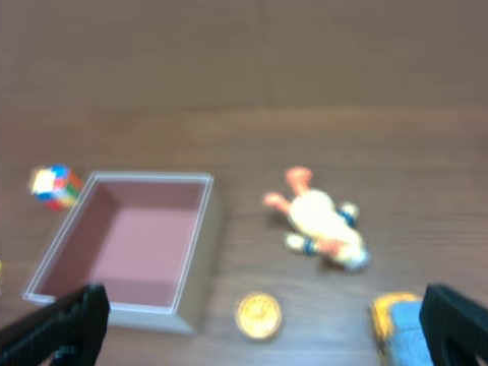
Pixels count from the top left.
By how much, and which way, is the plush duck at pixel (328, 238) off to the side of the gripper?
Right: 9.0cm

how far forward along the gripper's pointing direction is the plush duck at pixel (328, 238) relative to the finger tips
About 29.5cm

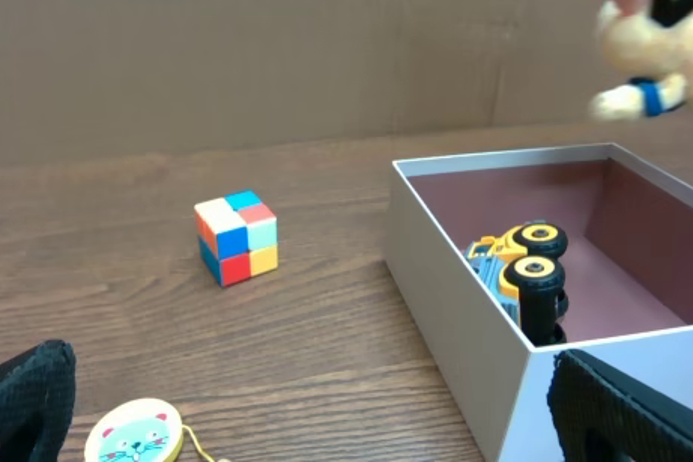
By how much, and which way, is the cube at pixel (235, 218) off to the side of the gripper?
Left: 6.0cm

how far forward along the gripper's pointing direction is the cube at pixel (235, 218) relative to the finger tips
About 25.3cm

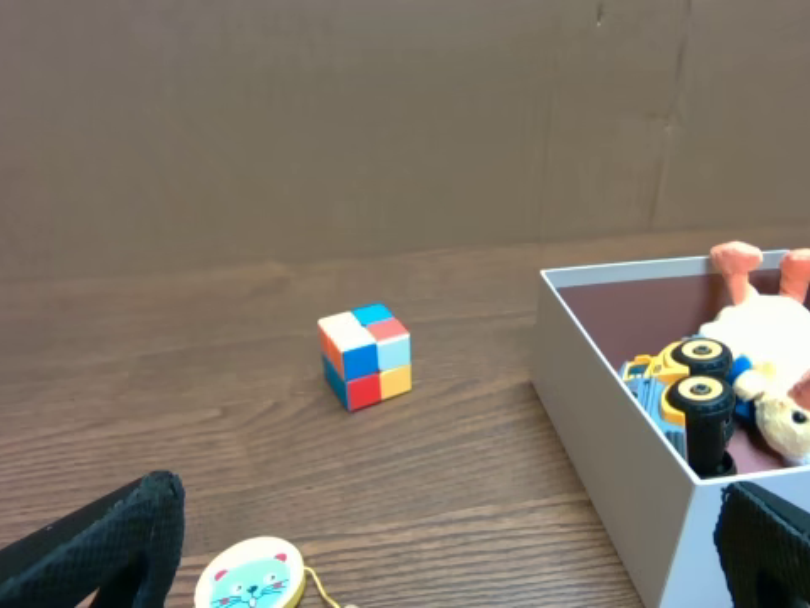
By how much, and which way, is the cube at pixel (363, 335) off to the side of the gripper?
Left: 6.0cm

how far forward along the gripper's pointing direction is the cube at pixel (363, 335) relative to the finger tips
About 25.3cm

